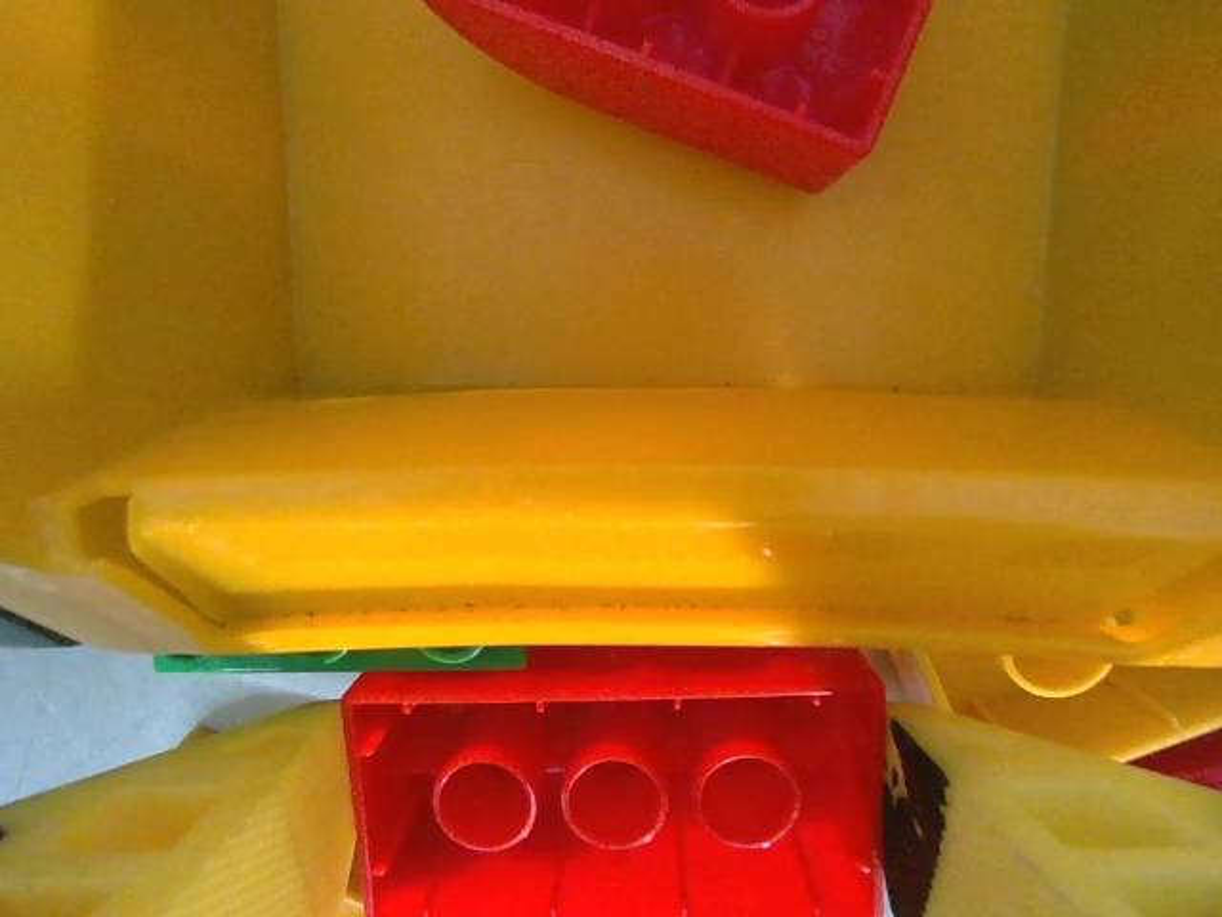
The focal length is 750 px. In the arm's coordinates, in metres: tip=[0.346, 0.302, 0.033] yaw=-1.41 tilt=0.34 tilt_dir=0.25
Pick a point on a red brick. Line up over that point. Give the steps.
Red brick: at (615, 784)
Where the gripper would land: (614, 744)
Gap right in the image: about 0.001 m
Gap up in the image: about -0.002 m
Image right, in the arm's axes = (cos(yaw), sin(yaw)) = (cos(-1.41), sin(-1.41)) = (0.160, -0.987)
Image up, in the arm's axes = (-sin(yaw), cos(yaw)) = (0.987, 0.160)
Move = gap right * image right + gap up * image up = 0.001 * (0.160, -0.987) + (-0.002) * (0.987, 0.160) = (-0.002, -0.001) m
Target = tip + move = (0.346, 0.302) + (-0.002, -0.001) = (0.344, 0.301) m
Length of the move = sqrt((-0.002)^2 + (-0.001)^2) = 0.002 m
Lined up before the move (within 0.02 m)? 0.002 < 0.02, so yes
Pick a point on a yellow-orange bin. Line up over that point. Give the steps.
Yellow-orange bin: at (631, 509)
Where the gripper would land: (614, 744)
Gap right in the image: about 0.002 m
Gap up in the image: about 0.033 m
Image right, in the arm's axes = (cos(yaw), sin(yaw)) = (cos(-1.41), sin(-1.41)) = (0.160, -0.987)
Image up, in the arm's axes = (-sin(yaw), cos(yaw)) = (0.987, 0.160)
Move = gap right * image right + gap up * image up = 0.002 * (0.160, -0.987) + 0.033 * (0.987, 0.160) = (0.033, 0.003) m
Target = tip + move = (0.346, 0.302) + (0.033, 0.003) = (0.379, 0.305) m
Length of the move = sqrt(0.033^2 + 0.003^2) = 0.033 m
Lined up before the move (within 0.02 m)? 0.033 >= 0.02, so no
